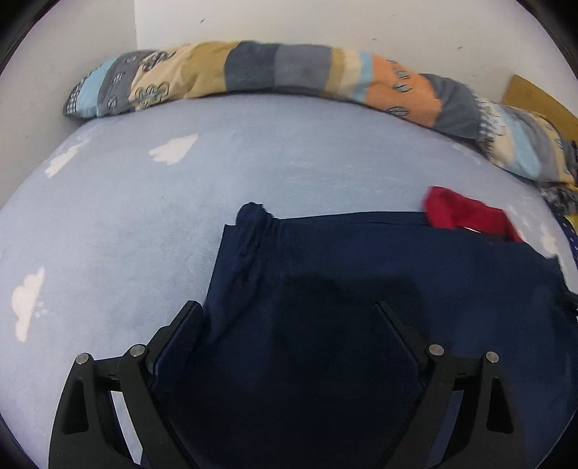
Q1. how far away is the folded navy-blue fabric garment seen at [361, 289] from the camera in this shot
A. 5.2 inches B. 11.1 inches C. 7.6 inches
A1. A. 5.2 inches

Q2. What depth does the camera see the spot at [317, 292] at?
A. 3.5 inches B. 5.1 inches
A2. B. 5.1 inches

Q3. Estimate, in the real 3D scene, the distance from the spot at [317, 292] to the folded navy-blue fabric garment seen at [361, 289].
A. 1.1 inches B. 0.6 inches C. 2.3 inches D. 0.3 inches
A3. A. 1.1 inches

Q4. The spot at [193, 127] vs the spot at [167, 358], which is nearer the lens?
A. the spot at [167, 358] B. the spot at [193, 127]
A4. A. the spot at [167, 358]

Q5. Please determine whether the spot at [303, 319] is closer to the camera than the spot at [445, 140].
A. No B. Yes
A5. B. Yes

Q6. Find the depth of the spot at [328, 193].
A. 15.1 inches B. 8.6 inches
A6. B. 8.6 inches

Q7. Work out how far the spot at [167, 358] is from the spot at [328, 193].
A. 7.8 inches B. 16.5 inches
A7. A. 7.8 inches

Q8. Determine whether the spot at [412, 172] is located at a distance greater than 7 inches from the camera.
A. No B. Yes
A8. B. Yes

